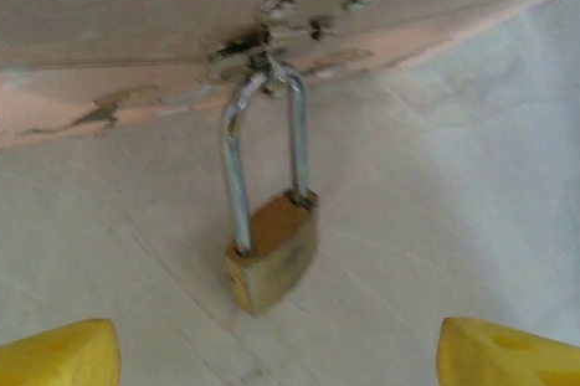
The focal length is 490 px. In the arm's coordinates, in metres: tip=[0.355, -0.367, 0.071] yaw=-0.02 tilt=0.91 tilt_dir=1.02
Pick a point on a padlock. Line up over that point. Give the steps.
Padlock: at (271, 252)
Where the gripper would land: (181, 336)
Offset right in the image: about 0.013 m
Offset up in the image: about 0.021 m
Image right, in the arm's axes = (cos(yaw), sin(yaw)) = (cos(-0.02), sin(-0.02)) = (1.000, -0.020)
Image up, in the arm's axes = (-sin(yaw), cos(yaw)) = (0.020, 1.000)
Move = offset right * image right + offset up * image up = 0.013 * (1.000, -0.020) + 0.021 * (0.020, 1.000) = (0.013, 0.021) m
Target = tip + move = (0.355, -0.367) + (0.013, 0.021) = (0.368, -0.346) m
Distance to move = sqrt(0.013^2 + 0.021^2) = 0.025 m
Lined up already (within 0.02 m)? 0.025 >= 0.02, so no
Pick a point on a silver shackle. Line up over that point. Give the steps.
Silver shackle: at (260, 80)
Where the gripper would land: (181, 336)
Offset right in the image: about -0.010 m (measured in the arm's xy plane; from this camera angle, the point appears right of the landing spot)
Offset up in the image: about 0.049 m
Image right, in the arm's axes = (cos(yaw), sin(yaw)) = (cos(-0.02), sin(-0.02)) = (1.000, -0.020)
Image up, in the arm's axes = (-sin(yaw), cos(yaw)) = (0.020, 1.000)
Move = offset right * image right + offset up * image up = -0.010 * (1.000, -0.020) + 0.049 * (0.020, 1.000) = (-0.009, 0.049) m
Target = tip + move = (0.355, -0.367) + (-0.009, 0.049) = (0.346, -0.318) m
Distance to move = sqrt((-0.009)^2 + 0.049^2) = 0.050 m
Lined up already (within 0.02 m)? 0.050 >= 0.02, so no
